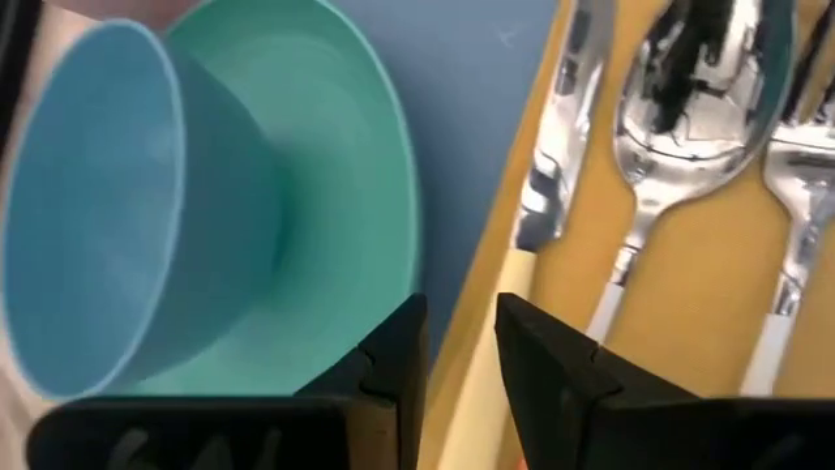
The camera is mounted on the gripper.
The side of the gripper that the knife @ (562, 97) is on is the right.
The side of the gripper that the fork @ (797, 170) is on is the right.
The side of the gripper that the spoon @ (679, 106) is on is the right.
